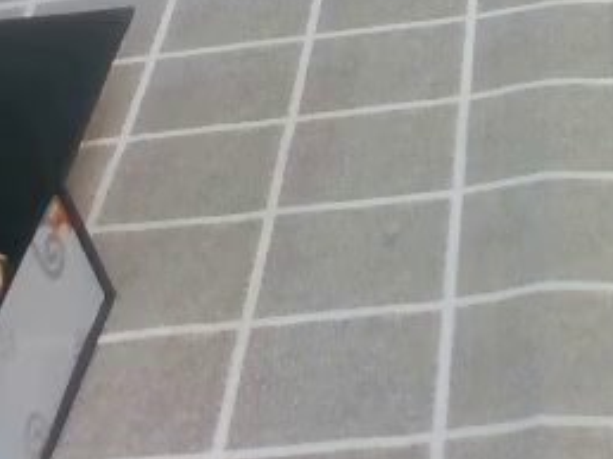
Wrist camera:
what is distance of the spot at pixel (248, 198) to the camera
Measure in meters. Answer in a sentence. From where the picture was taken, the spot at pixel (248, 198) is about 0.368 meters away.
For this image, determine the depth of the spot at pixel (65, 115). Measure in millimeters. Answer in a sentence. In camera coordinates, the spot at pixel (65, 115) has a depth of 350 millimeters.
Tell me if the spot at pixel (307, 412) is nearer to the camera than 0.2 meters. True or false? False
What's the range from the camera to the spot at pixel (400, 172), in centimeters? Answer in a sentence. Seen from the camera, the spot at pixel (400, 172) lies at a depth of 36.0 centimeters.
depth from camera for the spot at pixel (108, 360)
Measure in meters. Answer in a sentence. Along the camera's viewing axis, the spot at pixel (108, 360) is 0.336 meters out.
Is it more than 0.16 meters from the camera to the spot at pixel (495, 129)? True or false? True
